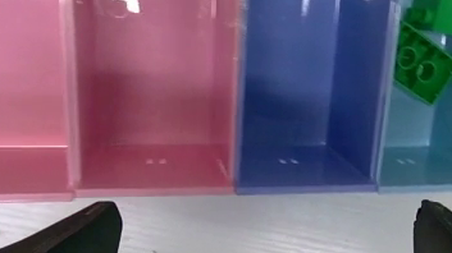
The forward distance from the fingertips along the tool axis to the light blue bin at (442, 146) is 0.134m.
Right now, the adjoining pink bin at (64, 1) is 0.128m from the gripper tips.
Laterally, the light blue bin at (442, 146) lies away from the gripper tips by 0.119m to the right.
